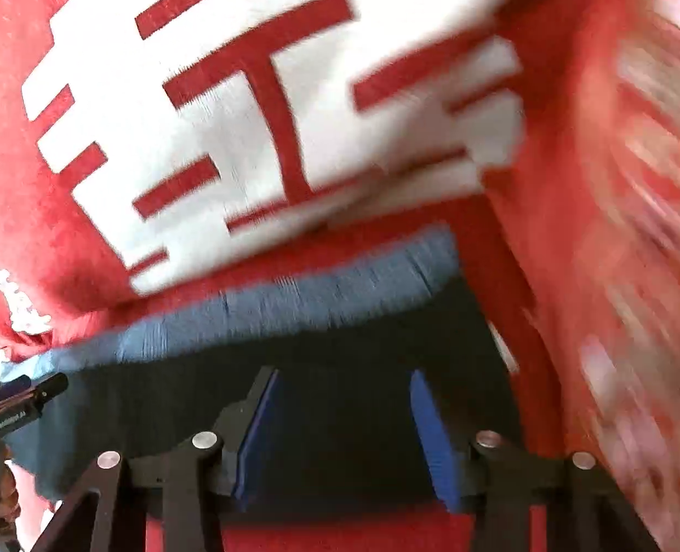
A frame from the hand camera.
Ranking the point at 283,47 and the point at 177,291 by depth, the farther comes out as the point at 177,291.
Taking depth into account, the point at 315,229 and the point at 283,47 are thirteen centimetres apart.
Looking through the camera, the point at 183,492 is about six centimetres away.
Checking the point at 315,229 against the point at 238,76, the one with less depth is the point at 238,76.
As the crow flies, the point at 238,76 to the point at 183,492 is nineteen centimetres.
